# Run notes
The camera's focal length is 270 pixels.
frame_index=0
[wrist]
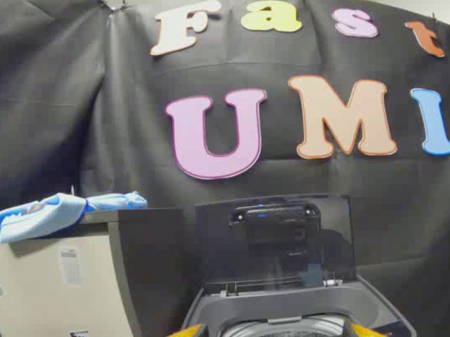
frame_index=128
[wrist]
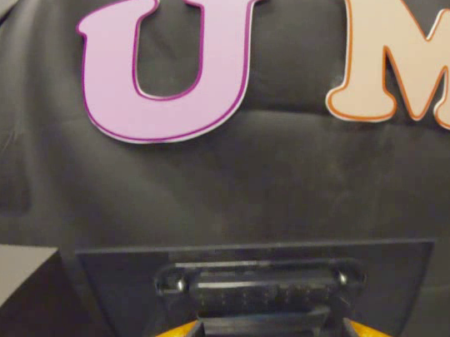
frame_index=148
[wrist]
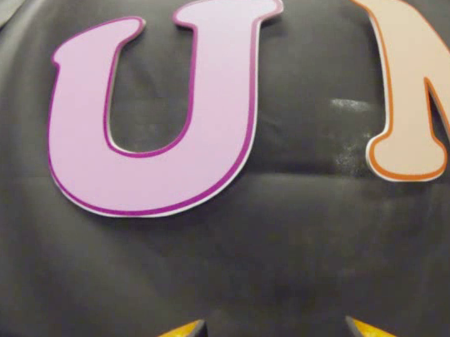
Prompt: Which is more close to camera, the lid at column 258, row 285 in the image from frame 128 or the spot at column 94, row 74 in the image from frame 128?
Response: the lid at column 258, row 285 in the image from frame 128

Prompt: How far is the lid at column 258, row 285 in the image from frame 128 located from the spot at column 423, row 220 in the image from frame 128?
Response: 37.0 cm

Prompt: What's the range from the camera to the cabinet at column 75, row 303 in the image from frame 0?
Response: 29.6 cm

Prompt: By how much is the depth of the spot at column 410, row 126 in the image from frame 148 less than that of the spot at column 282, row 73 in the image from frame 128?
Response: 12.2 cm

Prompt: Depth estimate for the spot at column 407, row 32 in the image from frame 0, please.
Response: 82.0 cm

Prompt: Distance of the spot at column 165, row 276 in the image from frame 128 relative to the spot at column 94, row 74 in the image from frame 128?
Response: 36.5 cm

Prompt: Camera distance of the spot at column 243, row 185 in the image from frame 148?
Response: 25.4 cm

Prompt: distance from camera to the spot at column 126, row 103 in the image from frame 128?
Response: 38.7 cm

